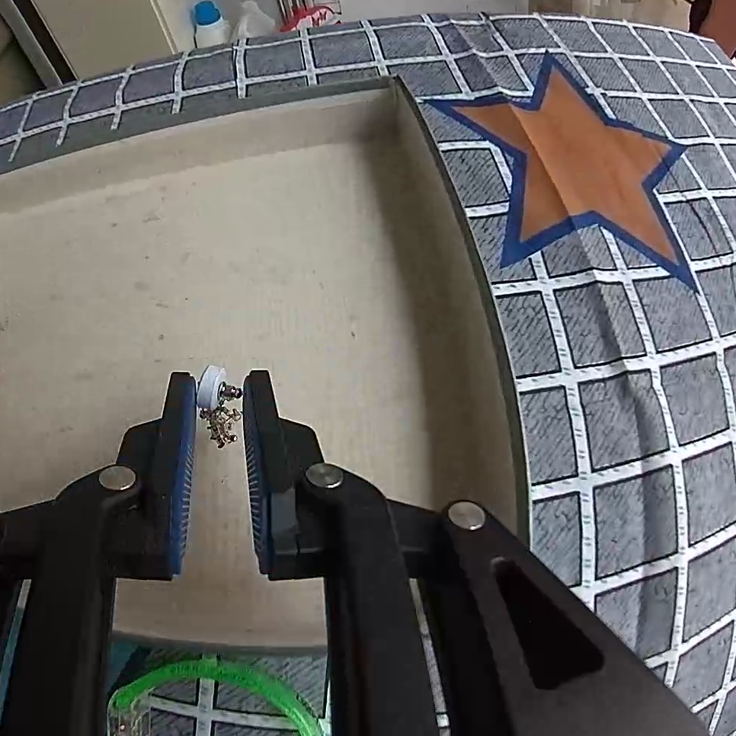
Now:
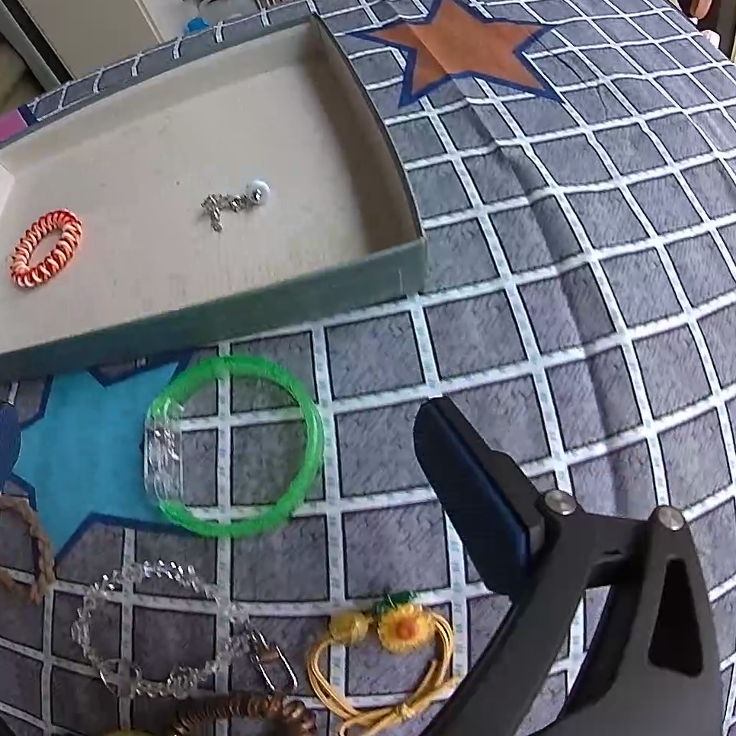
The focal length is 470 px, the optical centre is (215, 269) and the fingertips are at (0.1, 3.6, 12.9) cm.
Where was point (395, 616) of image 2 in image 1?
out of view
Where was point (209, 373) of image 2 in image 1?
[191, 672]
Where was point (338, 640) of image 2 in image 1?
out of view
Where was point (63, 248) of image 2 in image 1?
out of view
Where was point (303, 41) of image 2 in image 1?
[372, 112]
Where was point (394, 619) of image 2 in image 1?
out of view
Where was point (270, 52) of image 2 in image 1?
[321, 120]
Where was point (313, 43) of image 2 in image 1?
[384, 116]
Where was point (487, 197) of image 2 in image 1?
[598, 460]
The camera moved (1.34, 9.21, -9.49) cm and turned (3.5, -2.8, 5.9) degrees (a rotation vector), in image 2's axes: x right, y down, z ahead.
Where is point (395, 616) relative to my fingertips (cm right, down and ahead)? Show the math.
In image 1: out of view, so can't triangulate
Depth ≈ 11.4 cm
Right of the camera ≈ 5.9 cm
Down from the camera ≈ 11.3 cm
Offset = (right, down, depth) - fingertips = (5.9, 11.3, 11.4) - (0.1, 3.6, 12.9) = (5.8, 7.7, -1.5) cm
Would closing now pinch that exact spot? no
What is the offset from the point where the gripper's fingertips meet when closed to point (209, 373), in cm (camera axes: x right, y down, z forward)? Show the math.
In image 1: (191, 672)
Lens distortion: too large to triangulate
Depth ≈ 19.6 cm
Right of the camera = (x - centre x) · depth / focal length = (209 - 215) · 19.6 / 470 = -0.3 cm
Down from the camera = (y - centre y) · depth / focal length = (373 - 269) · 19.6 / 470 = 4.3 cm
Offset = (right, down, depth) - fingertips = (-0.3, 4.3, 19.6) - (0.1, 3.6, 12.9) = (-0.4, 0.7, 6.7) cm
Would closing now pinch that exact spot? no
